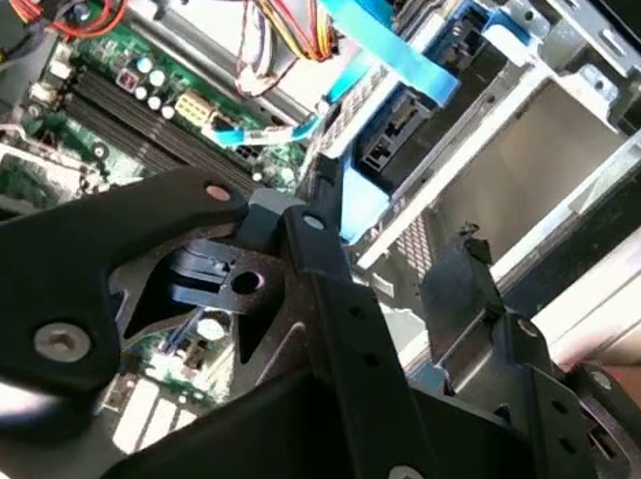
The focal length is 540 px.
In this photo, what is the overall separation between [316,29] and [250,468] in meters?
0.247

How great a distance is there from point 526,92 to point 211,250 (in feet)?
0.468

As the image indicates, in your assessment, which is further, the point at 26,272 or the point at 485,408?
the point at 485,408

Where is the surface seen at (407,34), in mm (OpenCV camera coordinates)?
(37, -85, 226)

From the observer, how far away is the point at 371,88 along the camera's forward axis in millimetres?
224

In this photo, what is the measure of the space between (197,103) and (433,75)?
223 mm

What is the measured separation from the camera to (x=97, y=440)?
0.219ft

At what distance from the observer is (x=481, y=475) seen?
7.6cm

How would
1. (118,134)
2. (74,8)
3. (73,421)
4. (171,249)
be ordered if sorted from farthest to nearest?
1. (118,134)
2. (74,8)
3. (171,249)
4. (73,421)

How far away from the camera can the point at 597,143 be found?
0.226 metres

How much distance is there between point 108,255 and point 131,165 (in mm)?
308

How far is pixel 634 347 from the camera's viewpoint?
1.422ft

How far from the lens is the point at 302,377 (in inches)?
3.13

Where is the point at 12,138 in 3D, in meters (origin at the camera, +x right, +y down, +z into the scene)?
(-0.189, -0.062, 0.348)

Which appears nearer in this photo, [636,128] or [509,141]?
[636,128]

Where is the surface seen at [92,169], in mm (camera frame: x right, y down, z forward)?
(-150, -46, 368)

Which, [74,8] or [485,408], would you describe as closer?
[485,408]

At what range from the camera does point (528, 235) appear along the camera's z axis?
206 mm

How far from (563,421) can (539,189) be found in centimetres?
19.2

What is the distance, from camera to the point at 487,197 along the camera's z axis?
30.8cm

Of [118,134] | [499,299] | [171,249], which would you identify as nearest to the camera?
[171,249]

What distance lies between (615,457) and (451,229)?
0.768ft

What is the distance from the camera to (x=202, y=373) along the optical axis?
456mm
